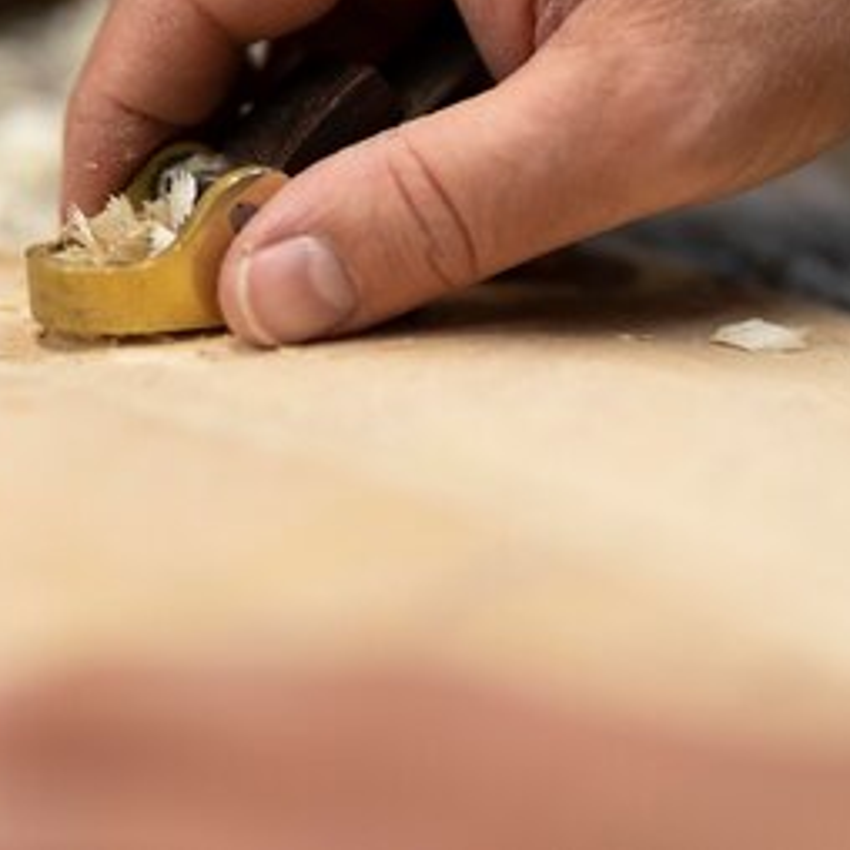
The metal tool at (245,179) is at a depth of 17.4 in.
